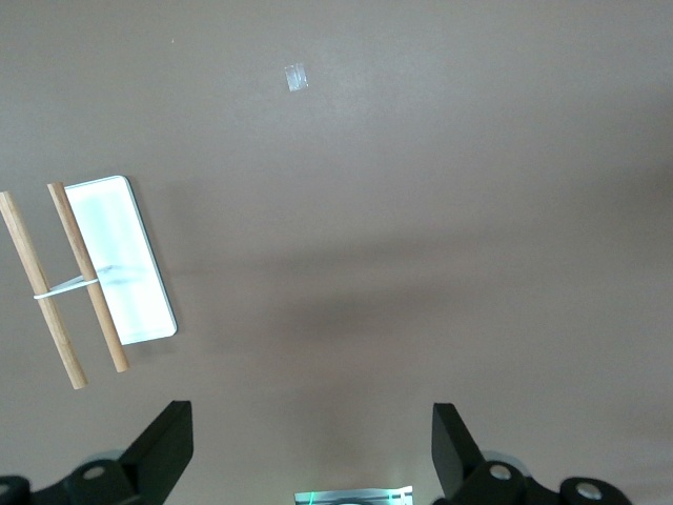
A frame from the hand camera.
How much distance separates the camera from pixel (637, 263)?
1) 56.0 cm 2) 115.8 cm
1
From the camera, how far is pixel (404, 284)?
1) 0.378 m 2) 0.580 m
2
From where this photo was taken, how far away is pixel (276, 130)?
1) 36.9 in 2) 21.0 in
2
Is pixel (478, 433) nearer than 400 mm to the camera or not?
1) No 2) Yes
1
